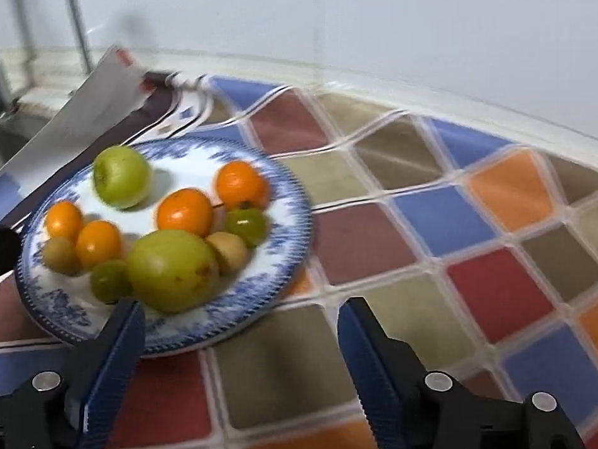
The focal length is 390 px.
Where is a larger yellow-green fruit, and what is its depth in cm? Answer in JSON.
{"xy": [171, 267], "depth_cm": 20.3}
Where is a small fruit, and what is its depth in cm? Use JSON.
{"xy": [121, 173], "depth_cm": 28.0}
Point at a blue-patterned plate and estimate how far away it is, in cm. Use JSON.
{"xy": [62, 304], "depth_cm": 22.3}
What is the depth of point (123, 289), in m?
0.222
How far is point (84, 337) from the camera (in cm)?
20.1
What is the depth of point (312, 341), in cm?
20.5
